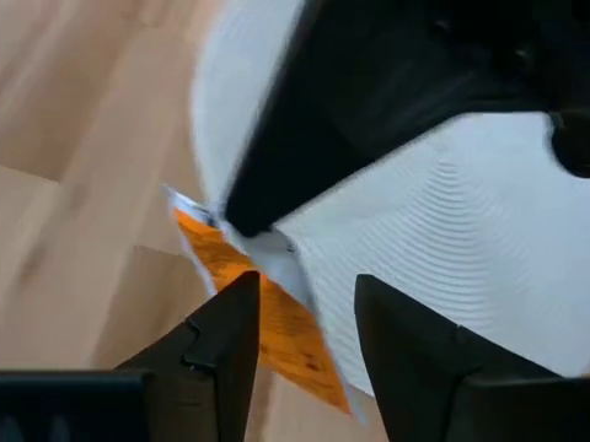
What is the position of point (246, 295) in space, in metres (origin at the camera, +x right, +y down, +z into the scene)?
(-0.011, 0.017, 0.089)

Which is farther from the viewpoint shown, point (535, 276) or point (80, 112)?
point (535, 276)

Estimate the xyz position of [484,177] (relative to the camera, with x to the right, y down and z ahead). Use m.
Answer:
(0.148, -0.034, 0.317)

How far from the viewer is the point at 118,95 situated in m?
0.224

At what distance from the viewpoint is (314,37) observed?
8.1 centimetres

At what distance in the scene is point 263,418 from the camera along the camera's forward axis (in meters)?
0.195

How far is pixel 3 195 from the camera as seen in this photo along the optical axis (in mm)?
184

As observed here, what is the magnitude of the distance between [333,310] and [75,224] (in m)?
0.144

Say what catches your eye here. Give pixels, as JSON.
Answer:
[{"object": "sachet", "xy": [277, 325]}]

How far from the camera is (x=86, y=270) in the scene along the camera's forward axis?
7.37 inches

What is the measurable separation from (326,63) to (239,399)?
0.226ft

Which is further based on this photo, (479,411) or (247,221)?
(247,221)

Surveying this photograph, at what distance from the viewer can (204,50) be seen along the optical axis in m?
0.257

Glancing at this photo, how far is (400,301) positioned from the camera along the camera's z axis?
86 millimetres

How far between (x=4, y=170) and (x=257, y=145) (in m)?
0.165

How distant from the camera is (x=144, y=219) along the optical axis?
20.6 cm

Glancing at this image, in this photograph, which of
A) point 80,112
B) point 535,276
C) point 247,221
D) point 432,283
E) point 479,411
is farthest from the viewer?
point 535,276

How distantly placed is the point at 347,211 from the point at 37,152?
0.177 m
